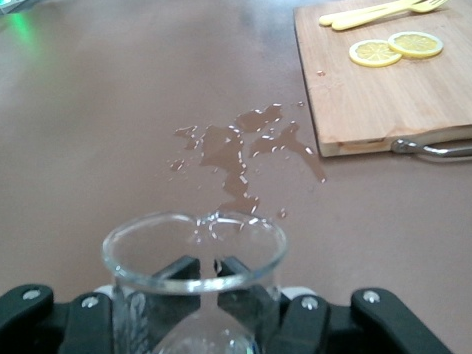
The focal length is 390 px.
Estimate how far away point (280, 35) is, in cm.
56.6
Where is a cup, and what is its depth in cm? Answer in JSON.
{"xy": [197, 290], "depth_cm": 10.1}
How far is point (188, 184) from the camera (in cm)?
35.1
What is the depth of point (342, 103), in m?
0.375
